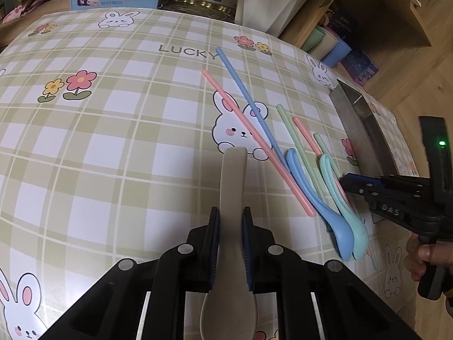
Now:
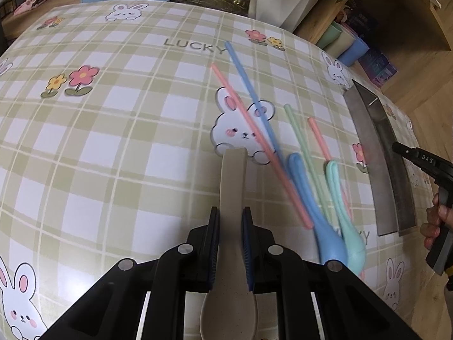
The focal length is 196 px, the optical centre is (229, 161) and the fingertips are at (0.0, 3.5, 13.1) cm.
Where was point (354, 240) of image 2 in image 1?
[356, 224]
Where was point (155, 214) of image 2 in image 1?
[165, 212]
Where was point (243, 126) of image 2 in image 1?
[241, 125]
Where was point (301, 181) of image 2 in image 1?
[299, 174]
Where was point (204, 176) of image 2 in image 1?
[210, 173]
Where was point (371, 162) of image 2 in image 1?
[360, 155]
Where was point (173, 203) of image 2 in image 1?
[182, 200]
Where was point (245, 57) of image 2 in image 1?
[236, 62]
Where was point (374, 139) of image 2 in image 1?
[361, 134]
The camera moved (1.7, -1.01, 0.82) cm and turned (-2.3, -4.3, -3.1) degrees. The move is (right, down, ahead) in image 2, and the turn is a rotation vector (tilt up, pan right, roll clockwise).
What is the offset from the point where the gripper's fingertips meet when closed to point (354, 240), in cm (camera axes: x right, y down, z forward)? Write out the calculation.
In image 1: (356, 224)
Lens distortion: too large to triangulate
Depth ~ 17.5 cm
Right of the camera ~ 14.1 cm
Down from the camera ~ 8.9 cm
Offset = (right, down, depth) - fingertips = (14.1, 8.9, 17.5) - (0.0, 3.5, 13.1) = (14.1, 5.4, 4.4) cm
Is that point where the fingertips would close? no
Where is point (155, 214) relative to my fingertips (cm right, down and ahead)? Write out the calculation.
In image 1: (165, 212)
Lens distortion: too large to triangulate
Depth ~ 14.4 cm
Right of the camera ~ -5.9 cm
Down from the camera ~ 4.2 cm
Offset = (right, down, depth) - fingertips = (-5.9, 4.2, 14.4) - (0.0, 3.5, 13.1) = (-5.9, 0.7, 1.3) cm
Is that point where the fingertips would close? no
